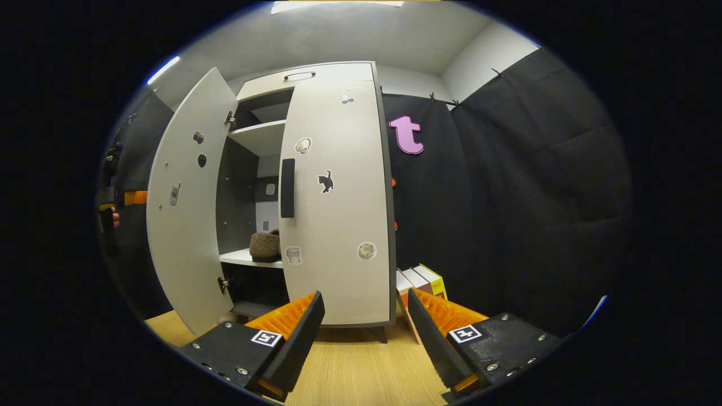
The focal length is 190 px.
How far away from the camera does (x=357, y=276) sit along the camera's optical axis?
1.317ft

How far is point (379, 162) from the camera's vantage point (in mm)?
426

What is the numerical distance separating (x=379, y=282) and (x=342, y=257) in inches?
4.49

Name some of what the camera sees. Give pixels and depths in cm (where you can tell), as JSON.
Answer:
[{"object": "brown fuzzy shoe", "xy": [265, 246], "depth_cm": 43.1}, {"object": "pale shoe cabinet", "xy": [316, 70]}, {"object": "black handle", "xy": [287, 188], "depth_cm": 36.7}]

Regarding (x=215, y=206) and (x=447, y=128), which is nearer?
(x=215, y=206)

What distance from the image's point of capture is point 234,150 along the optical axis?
516mm

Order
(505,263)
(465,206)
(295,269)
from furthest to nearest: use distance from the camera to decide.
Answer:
(465,206) > (505,263) > (295,269)

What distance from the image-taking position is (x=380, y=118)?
44.0 cm

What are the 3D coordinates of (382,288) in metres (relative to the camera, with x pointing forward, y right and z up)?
(0.401, 0.050, -0.227)

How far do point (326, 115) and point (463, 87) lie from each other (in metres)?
1.97

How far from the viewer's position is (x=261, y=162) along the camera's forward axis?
0.74 meters

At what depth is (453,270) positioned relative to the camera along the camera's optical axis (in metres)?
0.84

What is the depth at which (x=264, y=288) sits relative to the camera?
56.8 cm

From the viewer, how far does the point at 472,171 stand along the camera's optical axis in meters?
0.87

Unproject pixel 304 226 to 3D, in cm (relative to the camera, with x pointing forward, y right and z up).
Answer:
(40.5, -13.6, -5.2)

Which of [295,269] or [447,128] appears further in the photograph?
[447,128]

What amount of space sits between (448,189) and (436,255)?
1.337 feet

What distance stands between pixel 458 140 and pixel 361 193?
908 millimetres
